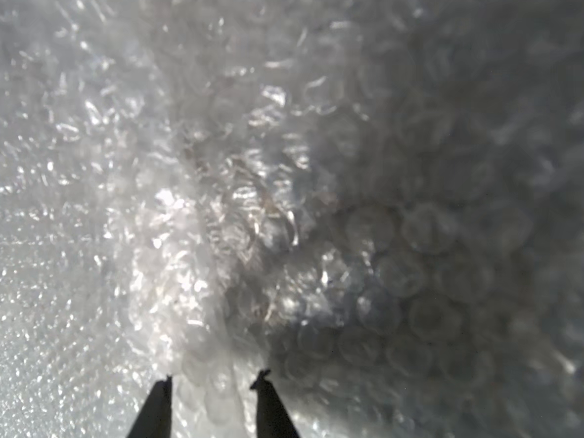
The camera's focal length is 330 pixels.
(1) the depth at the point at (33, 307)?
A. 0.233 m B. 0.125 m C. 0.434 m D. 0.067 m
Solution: B
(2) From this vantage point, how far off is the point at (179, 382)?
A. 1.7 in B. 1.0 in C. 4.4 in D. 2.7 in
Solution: C
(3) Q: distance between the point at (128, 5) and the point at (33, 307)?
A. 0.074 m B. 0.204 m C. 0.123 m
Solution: C
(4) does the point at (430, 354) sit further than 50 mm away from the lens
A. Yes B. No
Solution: A
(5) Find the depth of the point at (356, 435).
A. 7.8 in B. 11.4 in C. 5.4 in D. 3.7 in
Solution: D
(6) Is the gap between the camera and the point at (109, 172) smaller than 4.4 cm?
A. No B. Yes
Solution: A
